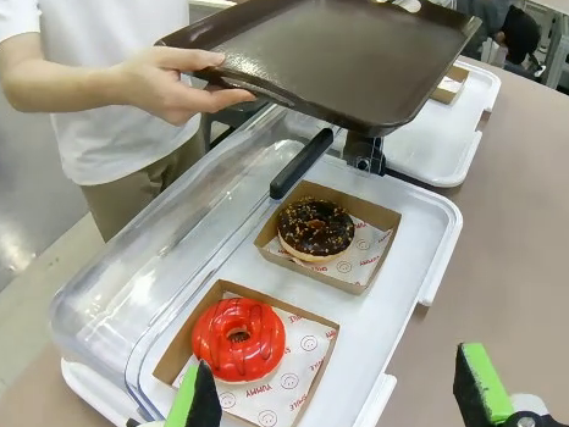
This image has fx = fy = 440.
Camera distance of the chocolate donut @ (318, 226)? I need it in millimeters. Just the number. 525
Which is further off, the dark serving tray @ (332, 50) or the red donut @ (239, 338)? dark serving tray
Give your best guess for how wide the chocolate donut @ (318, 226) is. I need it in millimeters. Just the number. 92
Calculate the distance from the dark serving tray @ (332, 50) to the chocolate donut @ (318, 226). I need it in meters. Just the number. 0.214
